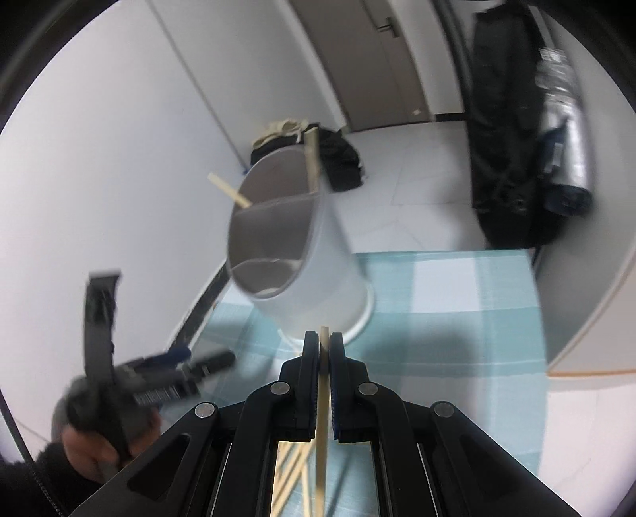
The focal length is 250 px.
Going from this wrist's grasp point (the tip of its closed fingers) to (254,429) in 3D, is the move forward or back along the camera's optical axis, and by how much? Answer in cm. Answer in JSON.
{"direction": "back", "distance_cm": 7.2}

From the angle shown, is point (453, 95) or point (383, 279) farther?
point (453, 95)

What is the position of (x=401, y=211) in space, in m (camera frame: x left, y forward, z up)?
(-0.359, 1.081, 0.300)

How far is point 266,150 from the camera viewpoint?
1184mm

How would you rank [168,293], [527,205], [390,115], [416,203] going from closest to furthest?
[527,205]
[168,293]
[416,203]
[390,115]

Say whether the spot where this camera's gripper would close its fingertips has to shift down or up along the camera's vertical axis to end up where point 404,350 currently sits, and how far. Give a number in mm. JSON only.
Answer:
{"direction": "down", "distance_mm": 38}

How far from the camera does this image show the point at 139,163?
0.746 m

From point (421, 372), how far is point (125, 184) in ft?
3.772

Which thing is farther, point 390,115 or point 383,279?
point 390,115

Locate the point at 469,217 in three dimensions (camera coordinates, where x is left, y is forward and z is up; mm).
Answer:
(-609, 884, 244)

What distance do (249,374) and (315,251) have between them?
188 millimetres

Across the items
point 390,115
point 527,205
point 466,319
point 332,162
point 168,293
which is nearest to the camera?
point 466,319

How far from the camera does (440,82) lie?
1.482 metres

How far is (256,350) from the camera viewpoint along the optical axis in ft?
0.977

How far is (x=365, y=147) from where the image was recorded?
180.2 centimetres

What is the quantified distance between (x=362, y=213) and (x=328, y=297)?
1.036m

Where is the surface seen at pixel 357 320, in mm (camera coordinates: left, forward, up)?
(-35, 257, -48)

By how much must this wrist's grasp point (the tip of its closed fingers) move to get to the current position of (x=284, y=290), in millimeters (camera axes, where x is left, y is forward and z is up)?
(32, 55, 25)

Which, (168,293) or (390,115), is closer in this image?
(168,293)

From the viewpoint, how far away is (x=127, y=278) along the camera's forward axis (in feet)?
2.542

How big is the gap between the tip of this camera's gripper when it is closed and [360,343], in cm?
13.4

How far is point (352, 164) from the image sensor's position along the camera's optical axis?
1272 mm

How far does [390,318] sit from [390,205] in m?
1.000

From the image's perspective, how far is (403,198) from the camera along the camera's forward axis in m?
1.141

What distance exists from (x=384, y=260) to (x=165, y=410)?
1.290ft

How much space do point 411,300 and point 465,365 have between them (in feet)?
0.326

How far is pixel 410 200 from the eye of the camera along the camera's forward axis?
1110 mm
